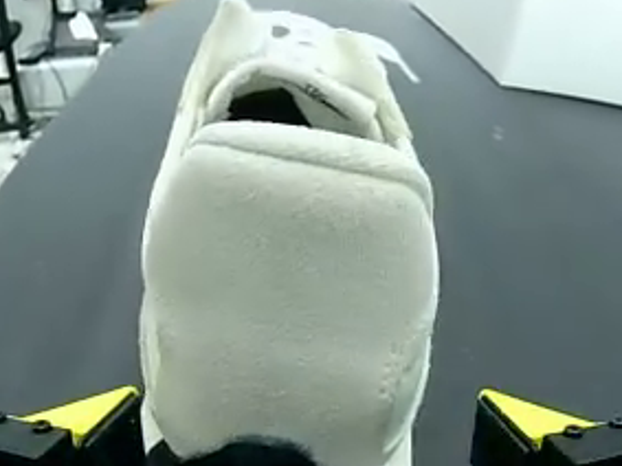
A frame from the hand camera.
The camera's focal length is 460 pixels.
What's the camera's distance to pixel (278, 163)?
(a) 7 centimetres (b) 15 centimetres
a

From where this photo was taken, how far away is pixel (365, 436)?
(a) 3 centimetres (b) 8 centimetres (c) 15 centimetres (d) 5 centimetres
b

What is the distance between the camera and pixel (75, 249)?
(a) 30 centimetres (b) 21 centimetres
b

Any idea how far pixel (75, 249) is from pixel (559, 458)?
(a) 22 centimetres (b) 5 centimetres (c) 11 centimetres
a

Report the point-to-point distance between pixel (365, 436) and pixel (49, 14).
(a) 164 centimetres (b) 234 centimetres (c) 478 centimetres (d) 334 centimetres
b

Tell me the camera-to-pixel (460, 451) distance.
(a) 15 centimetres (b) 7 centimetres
a

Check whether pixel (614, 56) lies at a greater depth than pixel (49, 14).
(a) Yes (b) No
b

